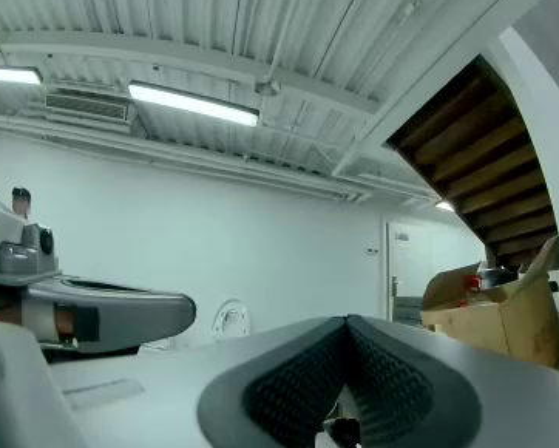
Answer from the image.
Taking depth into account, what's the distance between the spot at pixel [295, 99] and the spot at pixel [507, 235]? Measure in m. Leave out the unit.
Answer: 2.73
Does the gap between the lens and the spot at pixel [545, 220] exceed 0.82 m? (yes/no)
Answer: yes
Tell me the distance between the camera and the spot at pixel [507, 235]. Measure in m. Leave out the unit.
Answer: 1.78
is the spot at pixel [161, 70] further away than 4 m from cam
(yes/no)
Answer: no
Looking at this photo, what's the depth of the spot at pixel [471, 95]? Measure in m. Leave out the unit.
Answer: 1.26
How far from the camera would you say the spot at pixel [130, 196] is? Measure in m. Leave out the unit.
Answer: 2.92
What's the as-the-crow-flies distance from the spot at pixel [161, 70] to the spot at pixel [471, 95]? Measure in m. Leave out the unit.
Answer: 2.76
